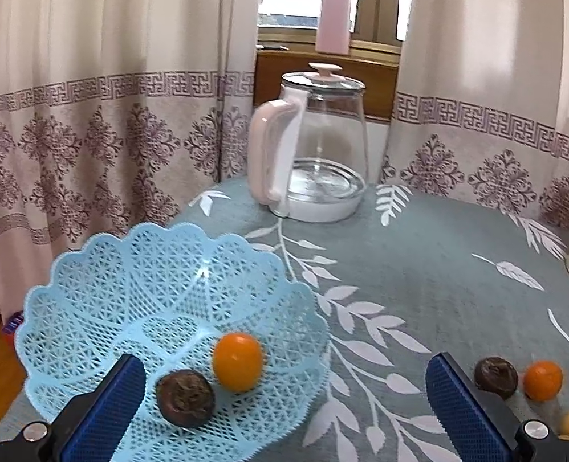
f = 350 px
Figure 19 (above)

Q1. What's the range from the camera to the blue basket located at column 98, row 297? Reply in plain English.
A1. The camera is 25.7 cm from the blue basket located at column 98, row 297.

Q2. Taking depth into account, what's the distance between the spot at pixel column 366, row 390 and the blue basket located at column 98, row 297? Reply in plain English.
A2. About 22.8 cm.

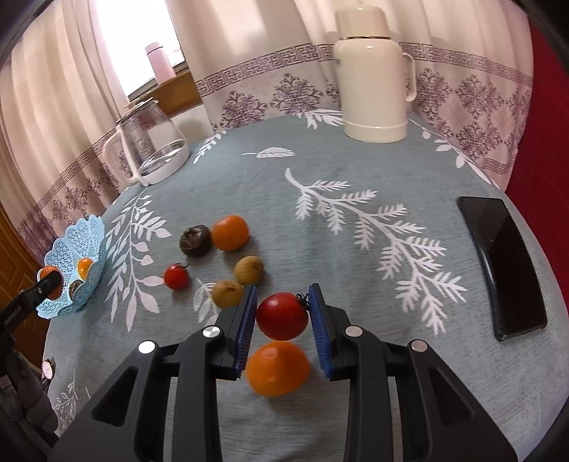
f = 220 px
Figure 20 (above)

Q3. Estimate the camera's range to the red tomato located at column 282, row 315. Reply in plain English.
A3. Estimated at 11.3 cm.

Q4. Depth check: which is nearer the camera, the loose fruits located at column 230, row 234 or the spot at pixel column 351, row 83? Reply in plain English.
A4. The loose fruits located at column 230, row 234, by the look of it.

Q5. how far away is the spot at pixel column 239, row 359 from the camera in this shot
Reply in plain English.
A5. 6.9 cm from the camera.

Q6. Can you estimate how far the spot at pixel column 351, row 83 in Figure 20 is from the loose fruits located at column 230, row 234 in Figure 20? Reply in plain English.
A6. Just about 29.7 cm.

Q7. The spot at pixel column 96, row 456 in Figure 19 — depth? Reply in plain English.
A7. It's roughly 6.6 cm from the lens.

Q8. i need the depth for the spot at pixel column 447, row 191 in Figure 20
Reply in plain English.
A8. 20.9 cm from the camera.

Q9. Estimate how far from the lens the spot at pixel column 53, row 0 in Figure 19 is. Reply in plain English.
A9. The depth is 50.2 cm.

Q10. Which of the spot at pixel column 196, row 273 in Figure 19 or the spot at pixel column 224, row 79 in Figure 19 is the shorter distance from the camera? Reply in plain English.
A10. The spot at pixel column 196, row 273 in Figure 19 sits closer.

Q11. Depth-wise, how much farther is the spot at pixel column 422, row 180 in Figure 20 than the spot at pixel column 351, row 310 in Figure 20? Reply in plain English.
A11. The spot at pixel column 422, row 180 in Figure 20 is farther by 7.7 cm.

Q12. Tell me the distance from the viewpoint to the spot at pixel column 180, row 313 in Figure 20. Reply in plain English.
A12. I'd estimate 19.2 cm.

